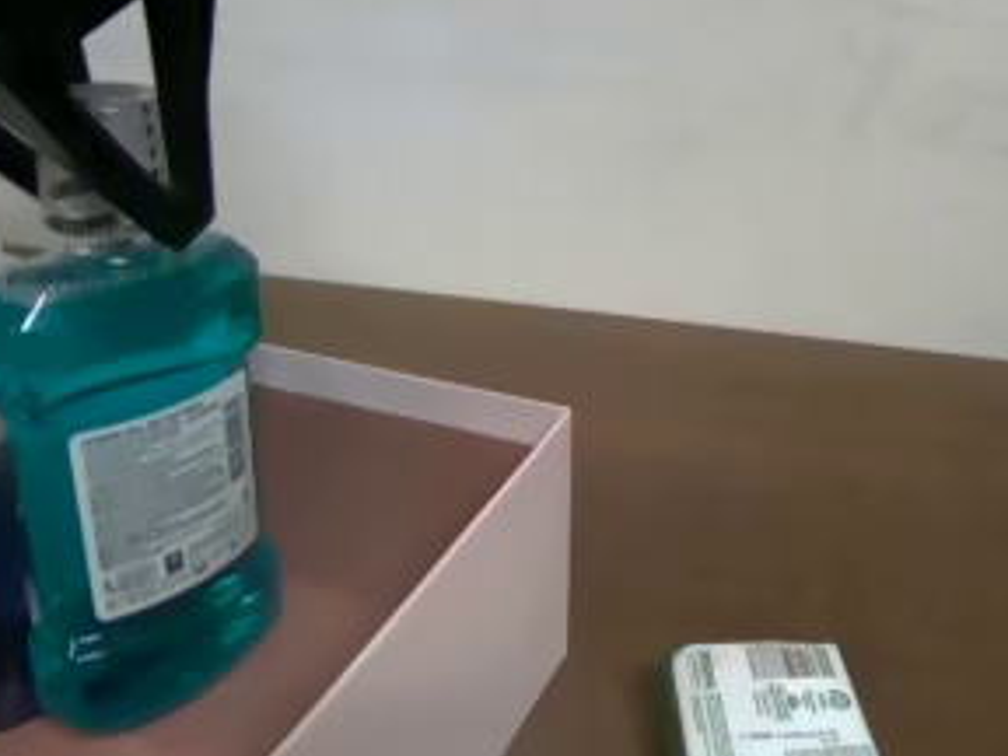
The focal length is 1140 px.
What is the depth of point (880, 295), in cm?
61.7
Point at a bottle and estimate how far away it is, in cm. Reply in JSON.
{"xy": [113, 327], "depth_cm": 27.5}
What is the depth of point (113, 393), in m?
0.28
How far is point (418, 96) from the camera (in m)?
0.60
